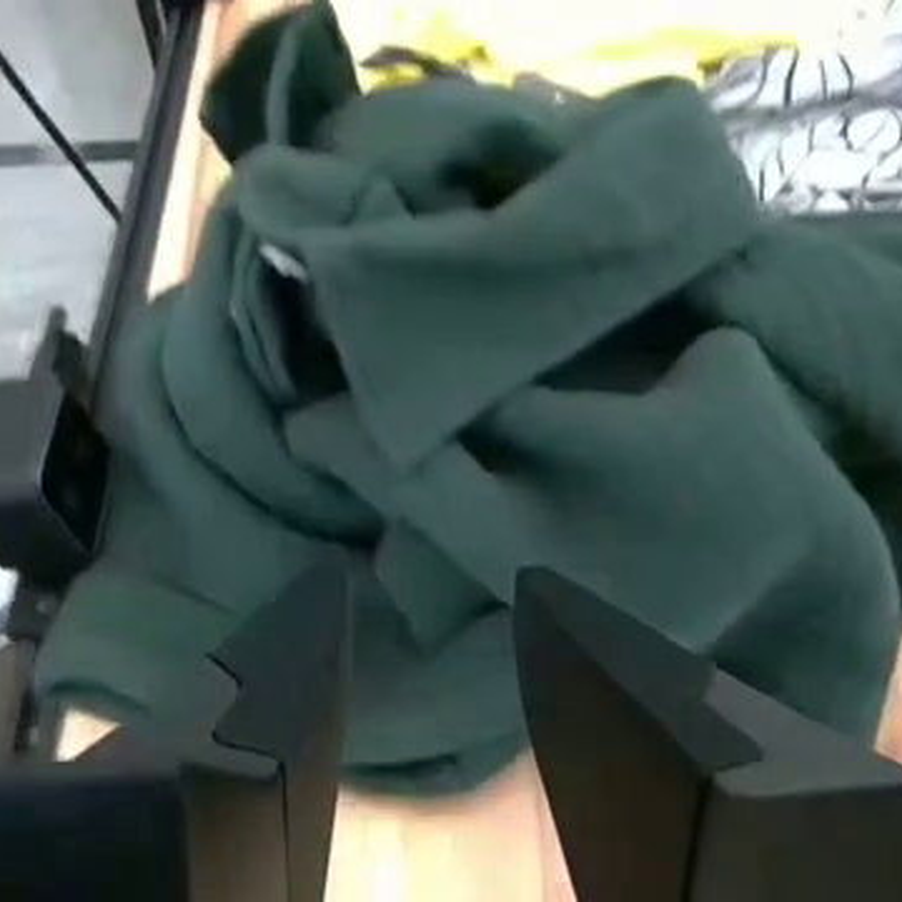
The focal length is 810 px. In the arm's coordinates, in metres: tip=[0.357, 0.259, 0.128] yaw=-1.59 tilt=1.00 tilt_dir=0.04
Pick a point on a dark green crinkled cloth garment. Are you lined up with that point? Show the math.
Dark green crinkled cloth garment: at (502, 362)
Going straight down, the gripper lands at: (446, 821)
Offset right in the picture: about 0.019 m
Offset up in the picture: about 0.081 m
Picture right, in the arm's axes = (cos(yaw), sin(yaw)) = (cos(-1.59), sin(-1.59)) = (-0.019, -1.000)
Picture up, in the arm's axes = (-sin(yaw), cos(yaw)) = (1.000, -0.019)
Move = offset right * picture right + offset up * picture up = 0.019 * (-0.019, -1.000) + 0.081 * (1.000, -0.019) = (0.081, -0.021) m
Target = tip + move = (0.357, 0.259) + (0.081, -0.021) = (0.438, 0.238) m
Length of the move = sqrt(0.081^2 + (-0.021)^2) = 0.084 m
Lined up (within 0.02 m)? 0.084 >= 0.02, so no
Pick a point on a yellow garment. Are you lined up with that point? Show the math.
Yellow garment: at (559, 46)
Going straight down, the gripper lands at: (446, 821)
Offset right in the picture: about 0.065 m
Offset up in the picture: about 0.278 m
Picture right, in the arm's axes = (cos(yaw), sin(yaw)) = (cos(-1.59), sin(-1.59)) = (-0.019, -1.000)
Picture up, in the arm's axes = (-sin(yaw), cos(yaw)) = (1.000, -0.019)
Move = offset right * picture right + offset up * picture up = 0.065 * (-0.019, -1.000) + 0.278 * (1.000, -0.019) = (0.277, -0.070) m
Target = tip + move = (0.357, 0.259) + (0.277, -0.070) = (0.634, 0.189) m
Length of the move = sqrt(0.277^2 + (-0.070)^2) = 0.286 m
Lined up (within 0.02 m)? 0.286 >= 0.02, so no
